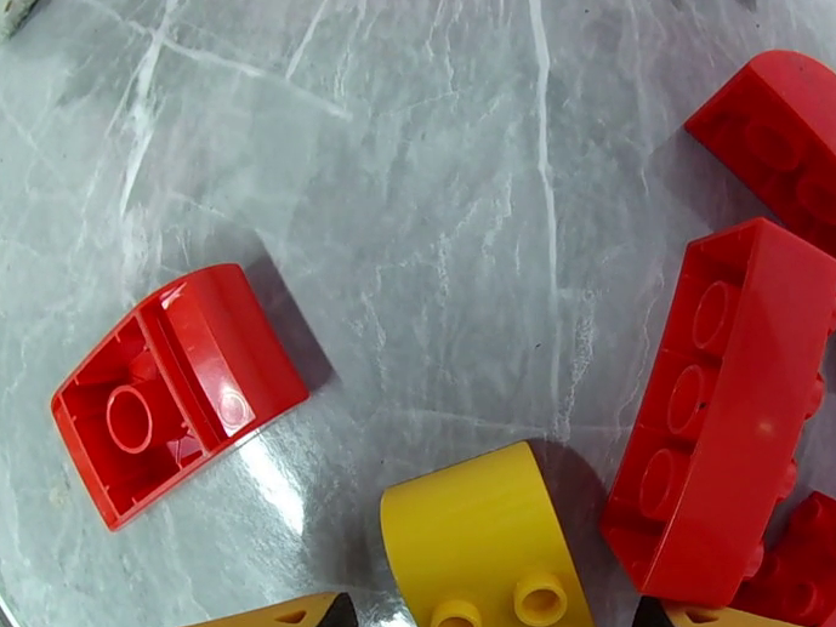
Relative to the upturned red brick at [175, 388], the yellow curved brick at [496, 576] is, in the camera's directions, 2.2 inches to the right, 1.3 inches down and 0.3 inches forward.
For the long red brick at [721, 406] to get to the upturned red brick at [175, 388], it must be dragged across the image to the left.
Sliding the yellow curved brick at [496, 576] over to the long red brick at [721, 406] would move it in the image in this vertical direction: up.
